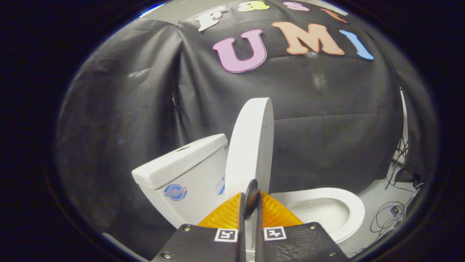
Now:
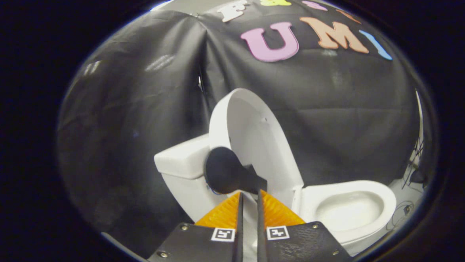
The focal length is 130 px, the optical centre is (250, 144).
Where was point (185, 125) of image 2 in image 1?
[159, 141]
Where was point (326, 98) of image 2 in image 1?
[292, 107]
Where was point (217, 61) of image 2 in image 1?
[190, 74]
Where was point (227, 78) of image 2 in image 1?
[198, 91]
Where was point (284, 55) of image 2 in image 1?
[252, 66]
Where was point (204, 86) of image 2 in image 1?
[177, 100]
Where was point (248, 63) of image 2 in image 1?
[219, 75]
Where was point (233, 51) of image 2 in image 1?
[205, 63]
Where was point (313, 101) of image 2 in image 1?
[279, 111]
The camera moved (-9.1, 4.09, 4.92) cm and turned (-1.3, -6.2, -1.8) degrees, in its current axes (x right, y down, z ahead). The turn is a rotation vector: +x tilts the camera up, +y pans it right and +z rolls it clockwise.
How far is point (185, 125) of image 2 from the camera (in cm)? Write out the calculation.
In image 1: (159, 141)
Lens distortion: too large to triangulate
Depth ≈ 46.9 cm
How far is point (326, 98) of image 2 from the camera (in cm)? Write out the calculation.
In image 1: (292, 107)
Lens distortion: too large to triangulate
Depth ≈ 51.3 cm
